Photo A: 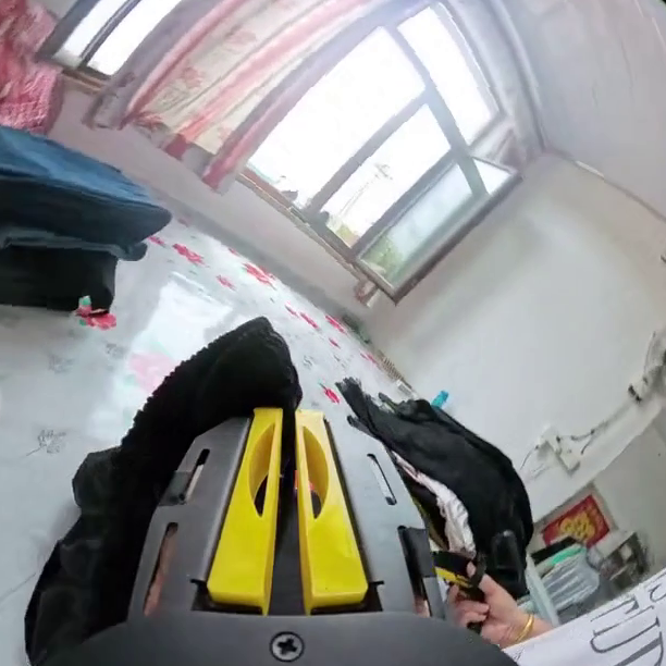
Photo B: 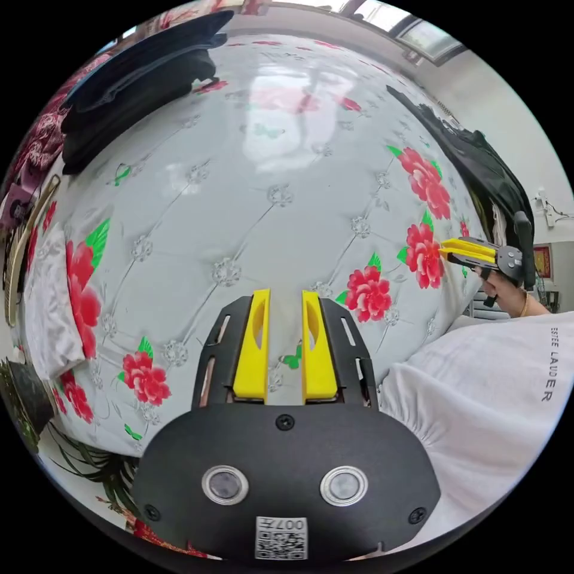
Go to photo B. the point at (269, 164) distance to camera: 0.23 metres
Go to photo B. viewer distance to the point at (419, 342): 0.28 metres
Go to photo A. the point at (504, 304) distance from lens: 2.47 metres
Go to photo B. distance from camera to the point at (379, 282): 0.27 metres
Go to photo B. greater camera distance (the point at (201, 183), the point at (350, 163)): the point at (350, 163)
